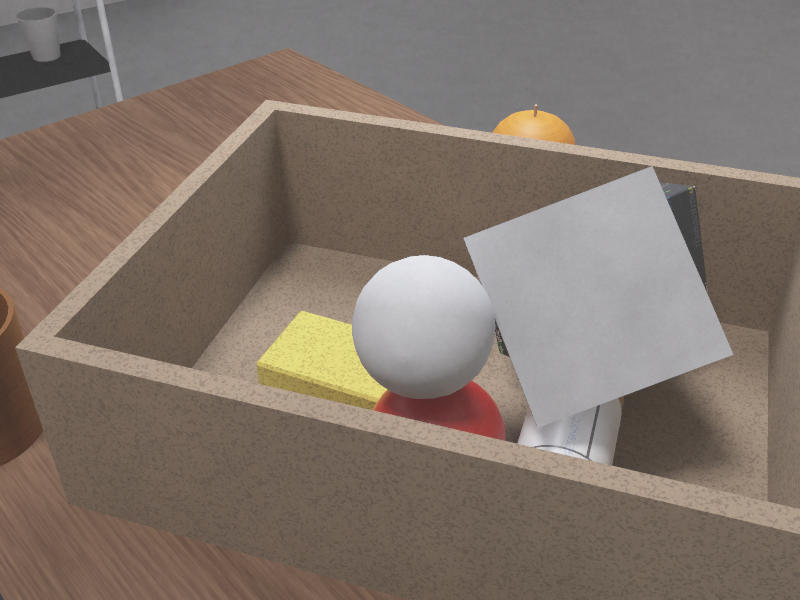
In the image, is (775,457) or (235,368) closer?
(775,457)

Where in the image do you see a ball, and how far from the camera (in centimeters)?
[423,327], 43.5 centimeters

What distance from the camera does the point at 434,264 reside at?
1.489 ft

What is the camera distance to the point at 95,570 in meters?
0.49

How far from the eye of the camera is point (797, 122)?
88.95 inches

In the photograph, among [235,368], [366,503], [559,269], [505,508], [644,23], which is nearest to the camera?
[505,508]

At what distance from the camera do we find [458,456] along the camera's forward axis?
401mm

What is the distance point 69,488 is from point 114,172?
1.298ft

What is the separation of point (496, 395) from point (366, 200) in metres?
0.19

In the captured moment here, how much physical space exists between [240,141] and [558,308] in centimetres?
27.2

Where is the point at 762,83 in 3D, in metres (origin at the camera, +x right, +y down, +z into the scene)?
(0.975, -0.582, 2.441)

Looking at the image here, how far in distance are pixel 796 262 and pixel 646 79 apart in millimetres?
2003

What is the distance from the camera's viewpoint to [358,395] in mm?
558

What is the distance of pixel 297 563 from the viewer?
491mm

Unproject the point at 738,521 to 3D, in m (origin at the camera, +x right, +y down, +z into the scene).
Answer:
(0.138, 0.091, 0.371)

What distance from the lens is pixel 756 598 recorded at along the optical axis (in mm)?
394

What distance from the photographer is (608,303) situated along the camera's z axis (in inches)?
18.64

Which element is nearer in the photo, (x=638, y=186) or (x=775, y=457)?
(x=638, y=186)
